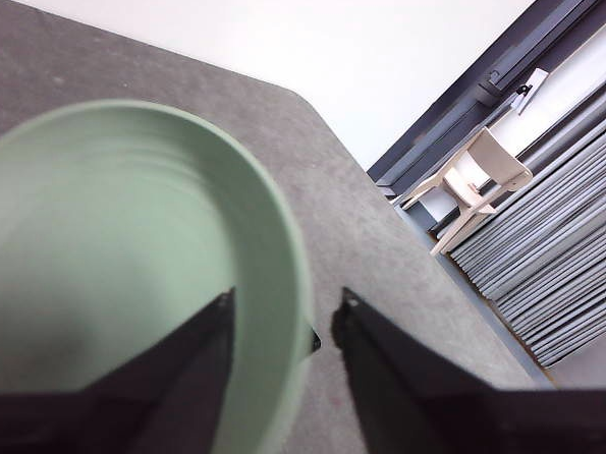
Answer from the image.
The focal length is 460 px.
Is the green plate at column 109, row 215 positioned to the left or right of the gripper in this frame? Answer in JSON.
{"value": "left"}
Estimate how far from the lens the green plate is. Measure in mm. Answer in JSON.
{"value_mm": 245}
